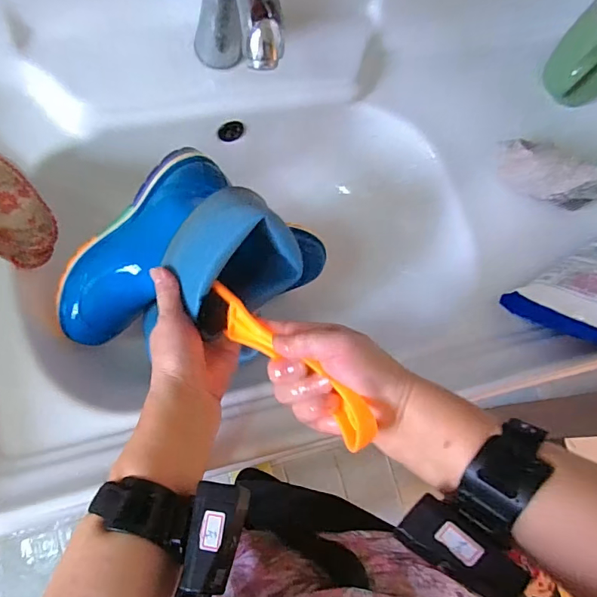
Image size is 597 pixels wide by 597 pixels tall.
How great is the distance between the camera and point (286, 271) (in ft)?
1.341

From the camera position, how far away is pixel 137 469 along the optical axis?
0.916 feet

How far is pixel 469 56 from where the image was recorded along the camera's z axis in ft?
2.091

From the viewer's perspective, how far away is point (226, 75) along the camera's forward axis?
1.677 feet

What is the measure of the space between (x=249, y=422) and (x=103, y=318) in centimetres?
17.6

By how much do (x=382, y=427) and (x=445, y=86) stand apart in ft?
1.628

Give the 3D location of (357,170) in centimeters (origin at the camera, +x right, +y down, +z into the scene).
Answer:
(6.1, -13.8, 56.9)

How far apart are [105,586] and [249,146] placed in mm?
468

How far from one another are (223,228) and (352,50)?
314mm

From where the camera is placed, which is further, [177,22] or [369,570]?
[177,22]

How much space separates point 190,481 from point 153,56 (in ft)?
1.383

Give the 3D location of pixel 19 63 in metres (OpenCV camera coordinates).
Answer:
(-0.277, -0.224, 0.455)

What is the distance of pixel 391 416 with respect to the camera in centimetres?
30.1

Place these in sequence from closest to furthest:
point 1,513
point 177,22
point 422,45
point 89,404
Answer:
point 1,513 < point 89,404 < point 177,22 < point 422,45

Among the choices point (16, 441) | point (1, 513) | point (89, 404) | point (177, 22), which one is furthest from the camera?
point (177, 22)

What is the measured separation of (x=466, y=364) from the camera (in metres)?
0.514

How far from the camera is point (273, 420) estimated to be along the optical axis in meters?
0.400

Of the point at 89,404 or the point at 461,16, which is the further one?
the point at 461,16

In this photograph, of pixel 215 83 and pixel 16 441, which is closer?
pixel 16 441

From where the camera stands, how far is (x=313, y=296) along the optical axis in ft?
1.904

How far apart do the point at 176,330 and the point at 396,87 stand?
472 mm

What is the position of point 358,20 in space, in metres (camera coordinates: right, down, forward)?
(0.058, -0.293, 0.568)

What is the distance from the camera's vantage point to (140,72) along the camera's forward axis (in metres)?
0.487
